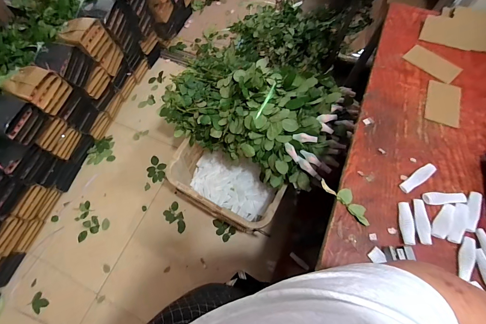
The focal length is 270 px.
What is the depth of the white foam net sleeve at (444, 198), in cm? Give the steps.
Endpoints: (422, 198), (467, 198)
Actual size ~ 9.8 cm
Size in pixels = 467 - 422 = 45 px
Distance from the camera = focal length * actual size / size in pixels = 270 * 9.8 / 45 = 58.8 cm
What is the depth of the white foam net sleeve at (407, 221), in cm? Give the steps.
Endpoints: (404, 202), (409, 245)
Actual size ~ 9.2 cm
Size in pixels = sqrt((409 - 404)**2 + (245 - 202)**2) = 43 px
Distance from the camera = focal length * actual size / size in pixels = 270 * 9.2 / 43 = 57.8 cm
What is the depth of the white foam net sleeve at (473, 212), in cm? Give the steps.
Endpoints: (476, 192), (471, 232)
Actual size ~ 8.6 cm
Size in pixels = sqrt((476 - 471)**2 + (232 - 192)**2) = 40 px
Distance from the camera = focal length * actual size / size in pixels = 270 * 8.6 / 40 = 58.0 cm
